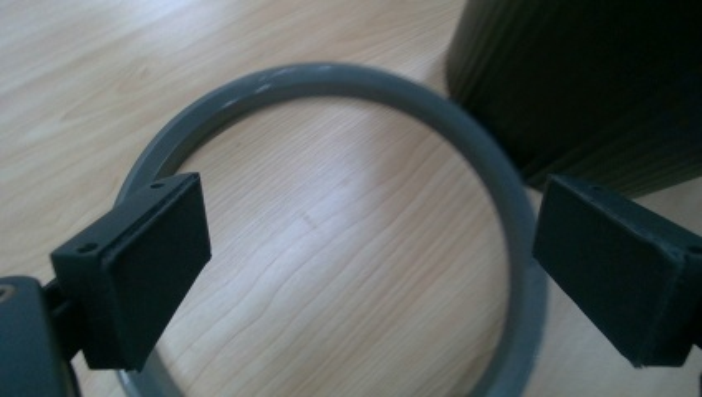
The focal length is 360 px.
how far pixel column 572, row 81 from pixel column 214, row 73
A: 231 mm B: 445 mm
A

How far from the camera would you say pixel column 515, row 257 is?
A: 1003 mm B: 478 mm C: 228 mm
C

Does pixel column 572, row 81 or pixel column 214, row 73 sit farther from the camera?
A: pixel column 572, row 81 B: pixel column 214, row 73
B

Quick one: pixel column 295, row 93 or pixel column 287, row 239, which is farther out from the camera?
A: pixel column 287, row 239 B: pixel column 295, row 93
B

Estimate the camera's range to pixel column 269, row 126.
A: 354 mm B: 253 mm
B

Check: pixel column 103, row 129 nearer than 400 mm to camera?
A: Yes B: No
A

